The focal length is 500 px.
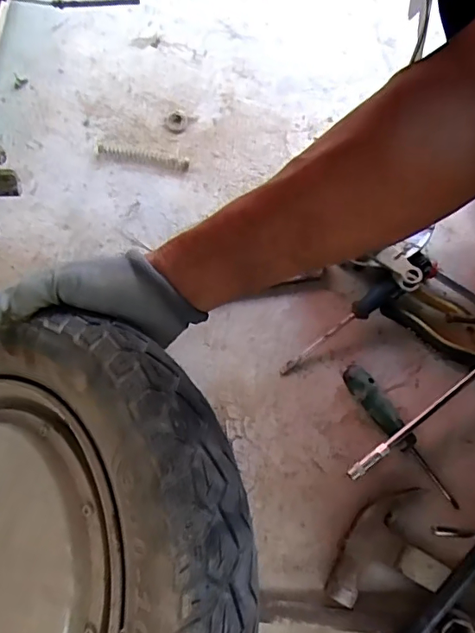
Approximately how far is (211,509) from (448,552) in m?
0.320

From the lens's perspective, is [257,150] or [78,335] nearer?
[78,335]

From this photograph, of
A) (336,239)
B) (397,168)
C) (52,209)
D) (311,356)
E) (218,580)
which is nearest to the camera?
(218,580)

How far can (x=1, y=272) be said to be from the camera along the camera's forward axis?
56.4 centimetres

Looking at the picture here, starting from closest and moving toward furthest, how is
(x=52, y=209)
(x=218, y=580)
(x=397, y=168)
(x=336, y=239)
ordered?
(x=218, y=580) < (x=397, y=168) < (x=336, y=239) < (x=52, y=209)

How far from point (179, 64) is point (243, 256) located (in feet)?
1.408

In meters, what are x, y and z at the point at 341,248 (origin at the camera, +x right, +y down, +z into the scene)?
(0.070, -0.046, 0.335)

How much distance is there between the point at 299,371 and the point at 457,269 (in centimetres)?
22.3

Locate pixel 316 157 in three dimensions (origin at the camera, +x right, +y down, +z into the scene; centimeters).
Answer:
(5.0, -10.0, 31.5)

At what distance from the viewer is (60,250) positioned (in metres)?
0.577

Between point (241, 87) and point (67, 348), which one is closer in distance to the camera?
point (67, 348)

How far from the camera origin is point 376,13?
25.70 inches

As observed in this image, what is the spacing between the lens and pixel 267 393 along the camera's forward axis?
0.521 m

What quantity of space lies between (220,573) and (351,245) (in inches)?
8.47

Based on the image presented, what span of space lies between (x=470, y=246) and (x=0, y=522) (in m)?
0.540

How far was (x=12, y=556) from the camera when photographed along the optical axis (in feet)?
1.007

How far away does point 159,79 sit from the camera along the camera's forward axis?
64.4 cm

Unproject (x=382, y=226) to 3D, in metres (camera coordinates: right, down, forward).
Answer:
(0.095, -0.058, 0.324)

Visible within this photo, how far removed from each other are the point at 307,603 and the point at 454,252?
40.6cm

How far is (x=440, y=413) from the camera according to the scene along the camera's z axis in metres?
0.509

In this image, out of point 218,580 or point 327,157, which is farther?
point 327,157

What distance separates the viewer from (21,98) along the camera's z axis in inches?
25.15

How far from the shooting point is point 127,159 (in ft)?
1.998
